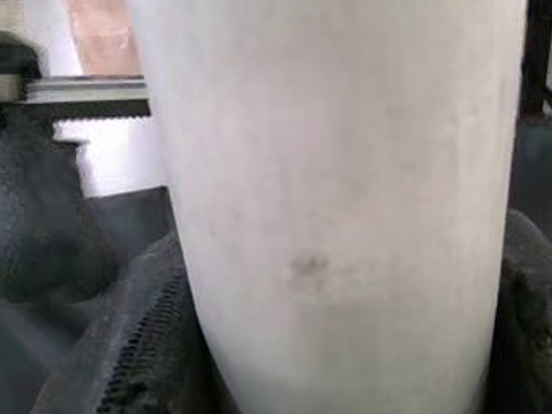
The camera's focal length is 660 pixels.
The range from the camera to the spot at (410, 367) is 0.062 metres.
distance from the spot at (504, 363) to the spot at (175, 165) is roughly 0.040 metres
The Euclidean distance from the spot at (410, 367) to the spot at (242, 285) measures 0.018 metres.
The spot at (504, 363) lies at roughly 0.070 metres from the camera.
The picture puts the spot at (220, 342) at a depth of 0.067 metres.
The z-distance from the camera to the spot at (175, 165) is 0.061 metres.
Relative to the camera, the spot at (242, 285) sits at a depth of 0.061 metres.
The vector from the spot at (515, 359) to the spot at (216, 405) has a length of 0.033 metres.
